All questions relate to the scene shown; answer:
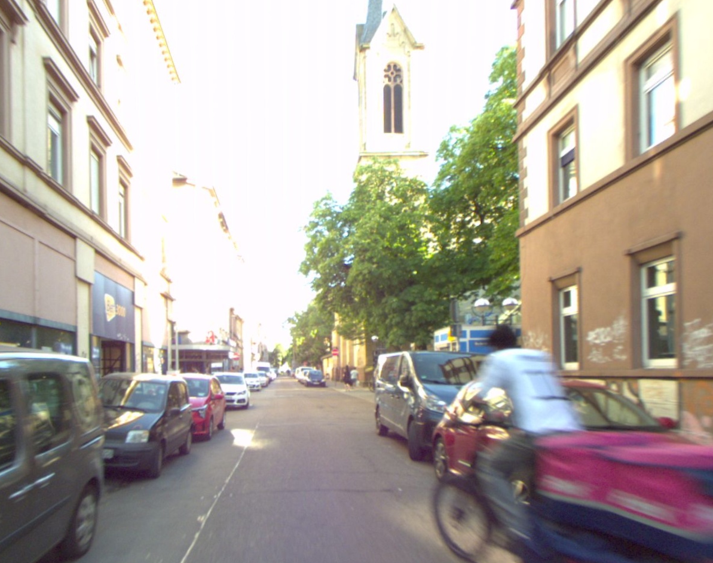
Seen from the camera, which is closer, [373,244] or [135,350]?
[135,350]

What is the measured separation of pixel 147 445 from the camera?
7215 mm

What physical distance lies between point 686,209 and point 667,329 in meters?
2.38

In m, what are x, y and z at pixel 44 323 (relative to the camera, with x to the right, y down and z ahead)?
(-6.95, 0.87, 11.11)

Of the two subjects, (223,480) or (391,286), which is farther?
(391,286)

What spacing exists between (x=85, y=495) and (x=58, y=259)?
969 cm

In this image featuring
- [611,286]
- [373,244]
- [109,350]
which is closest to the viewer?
[611,286]

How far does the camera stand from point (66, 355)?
40.7 ft

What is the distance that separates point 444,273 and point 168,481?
20.3 m

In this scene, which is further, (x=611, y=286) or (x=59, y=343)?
(x=59, y=343)

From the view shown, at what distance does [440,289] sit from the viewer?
26545 millimetres

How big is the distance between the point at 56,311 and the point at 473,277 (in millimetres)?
19815

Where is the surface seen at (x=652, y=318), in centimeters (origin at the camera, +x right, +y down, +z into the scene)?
(518, 77, 1080)

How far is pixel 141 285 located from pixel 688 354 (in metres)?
16.7

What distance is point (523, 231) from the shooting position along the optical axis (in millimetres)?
15479

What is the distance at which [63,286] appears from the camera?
40.4 feet

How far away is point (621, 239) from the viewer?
1140 cm

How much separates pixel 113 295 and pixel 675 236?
560 inches

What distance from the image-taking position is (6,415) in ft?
10.1

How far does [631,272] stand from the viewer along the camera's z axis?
35.9 ft

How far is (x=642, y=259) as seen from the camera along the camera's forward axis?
10.7 metres

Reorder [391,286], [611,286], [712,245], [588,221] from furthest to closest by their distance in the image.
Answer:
[391,286] → [588,221] → [611,286] → [712,245]

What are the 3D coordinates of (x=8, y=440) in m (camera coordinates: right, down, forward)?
(-2.18, 0.97, 2.98)
